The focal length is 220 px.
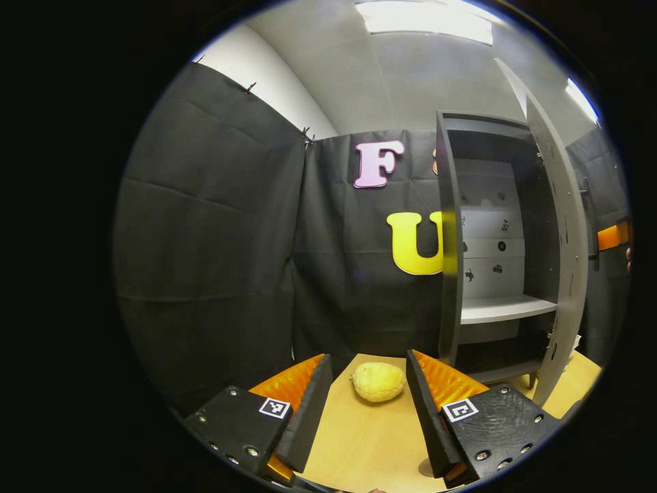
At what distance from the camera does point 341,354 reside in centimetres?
97.4

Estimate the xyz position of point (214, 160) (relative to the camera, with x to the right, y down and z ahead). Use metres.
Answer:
(-0.511, -0.409, 0.779)

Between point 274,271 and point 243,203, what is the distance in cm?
40.6

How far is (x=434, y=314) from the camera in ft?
2.616

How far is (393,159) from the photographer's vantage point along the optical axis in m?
1.029

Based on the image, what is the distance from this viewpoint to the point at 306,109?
2.065 meters

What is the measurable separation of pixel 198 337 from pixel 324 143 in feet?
4.586

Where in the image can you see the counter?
(371, 439)

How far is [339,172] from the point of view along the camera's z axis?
3.800ft

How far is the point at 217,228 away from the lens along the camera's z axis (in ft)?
2.678

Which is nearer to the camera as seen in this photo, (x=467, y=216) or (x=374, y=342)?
(x=467, y=216)

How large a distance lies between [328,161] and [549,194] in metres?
1.140

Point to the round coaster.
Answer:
(425,468)

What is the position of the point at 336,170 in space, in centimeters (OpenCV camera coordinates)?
(3.1, -49.2, 117.4)

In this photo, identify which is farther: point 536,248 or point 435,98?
point 435,98

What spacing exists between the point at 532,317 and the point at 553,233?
0.337 meters

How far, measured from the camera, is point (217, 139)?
0.773 m

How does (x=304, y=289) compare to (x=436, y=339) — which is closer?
(x=436, y=339)

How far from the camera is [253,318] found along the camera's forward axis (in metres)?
0.915

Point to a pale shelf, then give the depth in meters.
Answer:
(504, 308), 0.410 meters

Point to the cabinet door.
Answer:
(560, 260)
